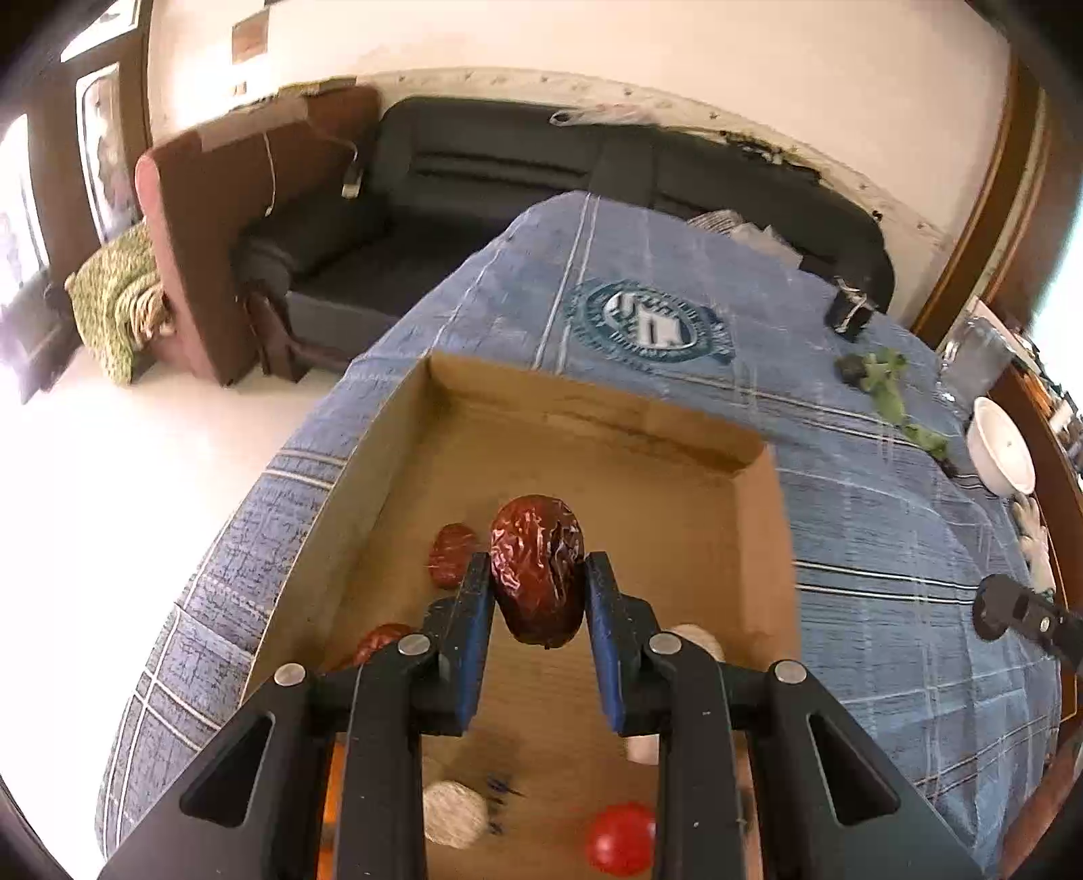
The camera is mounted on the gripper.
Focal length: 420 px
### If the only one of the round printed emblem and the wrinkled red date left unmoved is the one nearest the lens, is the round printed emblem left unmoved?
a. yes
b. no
b

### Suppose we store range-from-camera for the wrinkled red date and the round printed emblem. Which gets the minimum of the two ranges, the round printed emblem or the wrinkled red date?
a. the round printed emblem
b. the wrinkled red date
b

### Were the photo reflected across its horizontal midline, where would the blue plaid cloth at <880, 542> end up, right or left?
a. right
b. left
a

